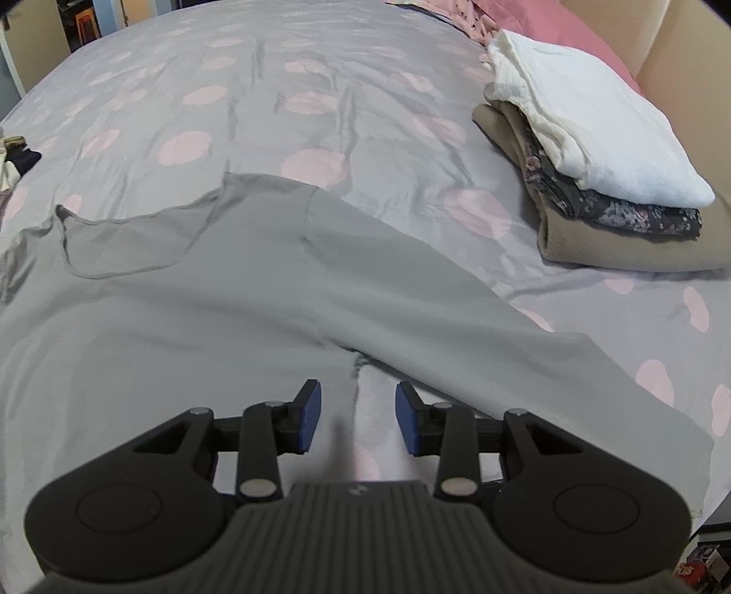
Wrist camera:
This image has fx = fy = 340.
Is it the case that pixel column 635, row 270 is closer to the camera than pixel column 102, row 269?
no
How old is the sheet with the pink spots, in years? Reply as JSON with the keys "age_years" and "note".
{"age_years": null, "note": "The photo can't show how old the sheet is."}
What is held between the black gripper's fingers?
Nothing is held between the gripper's fingers.
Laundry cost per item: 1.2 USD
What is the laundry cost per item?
1.2 USD
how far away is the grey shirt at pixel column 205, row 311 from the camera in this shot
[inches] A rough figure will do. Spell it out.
ten inches
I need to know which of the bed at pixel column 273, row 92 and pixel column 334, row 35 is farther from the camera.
pixel column 334, row 35
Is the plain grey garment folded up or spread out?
It is spread out flat.
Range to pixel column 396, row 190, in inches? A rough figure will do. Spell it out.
thirteen inches
